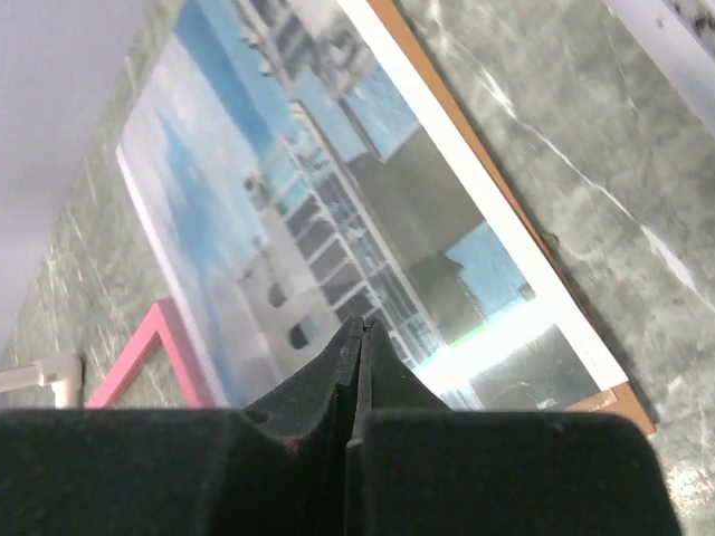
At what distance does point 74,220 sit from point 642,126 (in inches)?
24.98

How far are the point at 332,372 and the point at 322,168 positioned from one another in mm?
236

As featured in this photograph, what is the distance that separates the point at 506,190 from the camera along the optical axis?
0.771ft

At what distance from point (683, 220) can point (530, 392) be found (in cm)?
10.6

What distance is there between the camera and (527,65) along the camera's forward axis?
0.732 ft

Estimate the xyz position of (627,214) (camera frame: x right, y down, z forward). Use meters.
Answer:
(0.117, -0.023, 0.202)

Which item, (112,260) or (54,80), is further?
(112,260)

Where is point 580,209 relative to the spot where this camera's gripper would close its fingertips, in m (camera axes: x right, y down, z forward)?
(0.099, -0.045, 0.066)

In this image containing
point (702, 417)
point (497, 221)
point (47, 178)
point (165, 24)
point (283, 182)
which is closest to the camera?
point (702, 417)

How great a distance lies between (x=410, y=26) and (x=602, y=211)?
14.3 centimetres

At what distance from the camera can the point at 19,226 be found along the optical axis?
63.9 cm

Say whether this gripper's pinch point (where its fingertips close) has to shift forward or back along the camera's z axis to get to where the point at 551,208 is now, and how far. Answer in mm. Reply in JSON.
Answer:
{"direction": "forward", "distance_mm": 74}

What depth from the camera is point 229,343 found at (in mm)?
414

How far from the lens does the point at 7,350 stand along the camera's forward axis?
2.957 ft

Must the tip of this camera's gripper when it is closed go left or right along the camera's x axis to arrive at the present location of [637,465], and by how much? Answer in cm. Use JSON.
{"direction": "right", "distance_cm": 1.6}

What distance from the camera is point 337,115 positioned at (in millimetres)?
302

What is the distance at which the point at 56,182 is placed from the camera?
0.600m

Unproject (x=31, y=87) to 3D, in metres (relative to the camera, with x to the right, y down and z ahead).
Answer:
(-0.311, -0.173, 0.475)

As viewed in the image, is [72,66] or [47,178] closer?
[72,66]

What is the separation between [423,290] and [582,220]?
0.311ft

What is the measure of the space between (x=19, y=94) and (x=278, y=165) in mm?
313

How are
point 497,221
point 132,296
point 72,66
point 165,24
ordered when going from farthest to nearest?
1. point 132,296
2. point 72,66
3. point 165,24
4. point 497,221

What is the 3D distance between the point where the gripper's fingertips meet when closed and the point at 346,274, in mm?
164

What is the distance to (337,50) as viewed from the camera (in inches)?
11.63

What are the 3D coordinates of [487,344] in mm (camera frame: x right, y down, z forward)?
(69, 40, 251)

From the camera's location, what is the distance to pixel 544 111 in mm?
220

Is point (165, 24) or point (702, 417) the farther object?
point (165, 24)
